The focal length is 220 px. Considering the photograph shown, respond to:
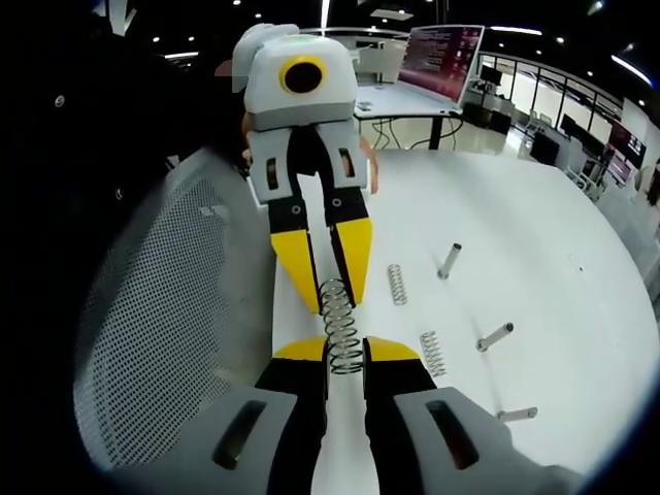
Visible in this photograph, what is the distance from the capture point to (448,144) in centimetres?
269.6

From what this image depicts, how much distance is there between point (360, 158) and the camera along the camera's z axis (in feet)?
0.46

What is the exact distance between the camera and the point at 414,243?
0.31 m

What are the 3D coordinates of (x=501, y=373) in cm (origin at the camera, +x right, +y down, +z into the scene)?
(18.8, 15.4, 16.4)

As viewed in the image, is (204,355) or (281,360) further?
(204,355)

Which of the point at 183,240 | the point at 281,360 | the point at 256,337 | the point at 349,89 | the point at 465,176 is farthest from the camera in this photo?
the point at 465,176

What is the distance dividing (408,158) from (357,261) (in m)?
0.49

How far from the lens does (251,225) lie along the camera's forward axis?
303mm

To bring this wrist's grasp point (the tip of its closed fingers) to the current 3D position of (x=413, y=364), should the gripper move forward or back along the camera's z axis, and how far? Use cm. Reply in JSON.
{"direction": "back", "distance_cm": 5.0}

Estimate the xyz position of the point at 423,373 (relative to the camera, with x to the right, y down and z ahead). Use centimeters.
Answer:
(3.2, 5.1, 6.9)

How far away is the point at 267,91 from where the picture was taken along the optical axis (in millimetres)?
103

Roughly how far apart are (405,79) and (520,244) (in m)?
0.60

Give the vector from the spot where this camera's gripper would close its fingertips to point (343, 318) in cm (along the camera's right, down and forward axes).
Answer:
(-0.1, -1.7, -0.4)

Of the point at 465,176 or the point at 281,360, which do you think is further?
the point at 465,176

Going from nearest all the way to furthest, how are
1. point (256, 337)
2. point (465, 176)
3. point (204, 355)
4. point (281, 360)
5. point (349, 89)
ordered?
point (281, 360) < point (349, 89) < point (204, 355) < point (256, 337) < point (465, 176)

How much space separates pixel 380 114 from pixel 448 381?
448mm

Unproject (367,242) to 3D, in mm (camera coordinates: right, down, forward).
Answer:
(16, 1, 124)

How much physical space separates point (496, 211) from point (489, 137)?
446.5 centimetres

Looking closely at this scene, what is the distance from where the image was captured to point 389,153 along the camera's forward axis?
538 millimetres

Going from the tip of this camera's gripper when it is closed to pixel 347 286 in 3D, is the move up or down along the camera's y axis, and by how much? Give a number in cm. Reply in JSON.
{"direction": "up", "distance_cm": 3.6}

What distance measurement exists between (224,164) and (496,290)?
1.382ft

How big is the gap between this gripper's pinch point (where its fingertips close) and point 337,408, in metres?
0.11

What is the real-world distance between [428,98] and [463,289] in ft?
1.60

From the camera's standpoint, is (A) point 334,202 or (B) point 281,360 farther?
(A) point 334,202

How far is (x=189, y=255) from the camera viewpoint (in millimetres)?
191

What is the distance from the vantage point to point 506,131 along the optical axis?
326.3 centimetres

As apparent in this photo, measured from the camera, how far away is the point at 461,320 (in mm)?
222
